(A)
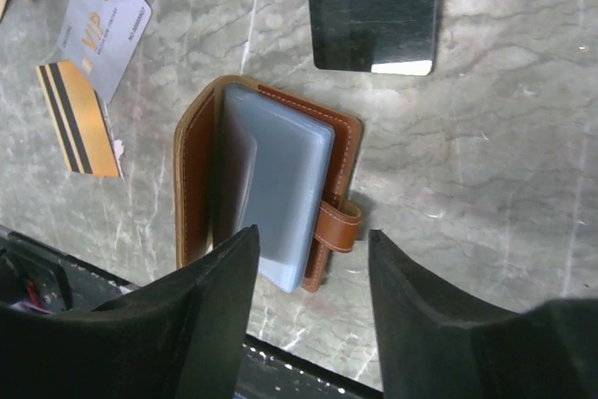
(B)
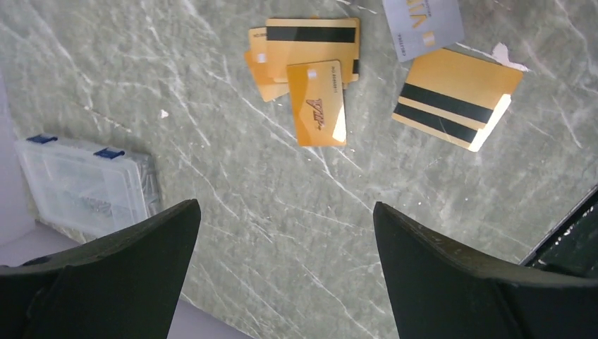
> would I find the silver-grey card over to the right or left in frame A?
left
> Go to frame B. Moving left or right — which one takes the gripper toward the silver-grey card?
right
